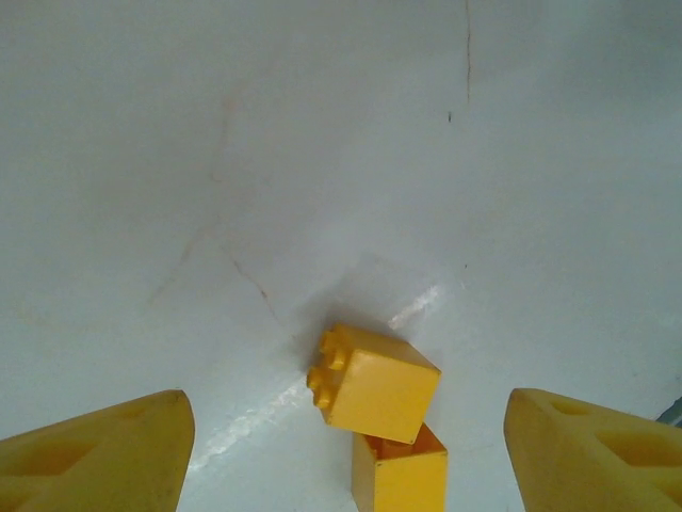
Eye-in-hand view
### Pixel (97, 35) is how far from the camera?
Roughly 14.4 cm

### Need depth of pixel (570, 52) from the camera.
Roughly 19.2 cm

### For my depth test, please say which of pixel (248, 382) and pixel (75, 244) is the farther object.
Pixel (248, 382)

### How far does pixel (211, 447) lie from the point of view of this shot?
Roughly 17.6 cm

